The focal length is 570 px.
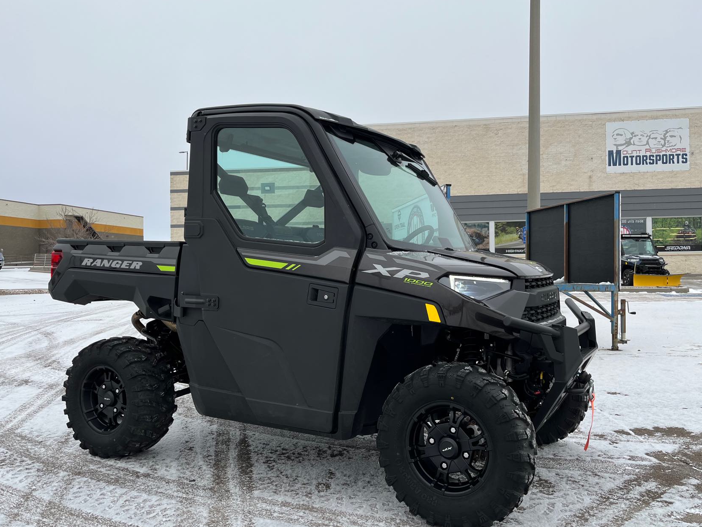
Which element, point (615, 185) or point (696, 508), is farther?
point (615, 185)

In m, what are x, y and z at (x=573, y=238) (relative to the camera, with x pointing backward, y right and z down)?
(-8.63, 3.43, -0.39)

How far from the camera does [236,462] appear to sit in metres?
4.07

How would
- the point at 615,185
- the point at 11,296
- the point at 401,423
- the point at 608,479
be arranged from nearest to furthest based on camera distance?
the point at 401,423
the point at 608,479
the point at 11,296
the point at 615,185

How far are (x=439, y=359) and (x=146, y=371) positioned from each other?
2.02m

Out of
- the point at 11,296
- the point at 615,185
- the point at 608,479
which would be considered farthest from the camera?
the point at 615,185

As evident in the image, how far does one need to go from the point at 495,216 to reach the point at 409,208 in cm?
2860

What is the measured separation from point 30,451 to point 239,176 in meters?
2.63

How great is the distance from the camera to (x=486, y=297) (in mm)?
3048

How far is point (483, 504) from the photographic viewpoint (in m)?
2.91

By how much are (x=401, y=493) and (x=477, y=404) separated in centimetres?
68

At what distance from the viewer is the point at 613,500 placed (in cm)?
339

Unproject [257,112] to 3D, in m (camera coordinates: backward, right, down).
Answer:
(-3.62, -0.59, -0.96)

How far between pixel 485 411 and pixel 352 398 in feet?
2.57

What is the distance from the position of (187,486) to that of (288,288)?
56.4 inches

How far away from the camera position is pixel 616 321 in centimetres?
848

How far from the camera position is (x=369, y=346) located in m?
3.23

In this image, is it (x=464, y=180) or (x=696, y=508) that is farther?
(x=464, y=180)

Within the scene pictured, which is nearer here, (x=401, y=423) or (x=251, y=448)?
(x=401, y=423)

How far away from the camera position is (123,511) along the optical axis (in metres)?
3.27

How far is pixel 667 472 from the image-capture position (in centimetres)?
381

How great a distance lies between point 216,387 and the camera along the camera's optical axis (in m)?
3.69

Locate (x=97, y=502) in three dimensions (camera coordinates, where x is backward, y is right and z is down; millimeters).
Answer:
(-3395, -1473, 1388)
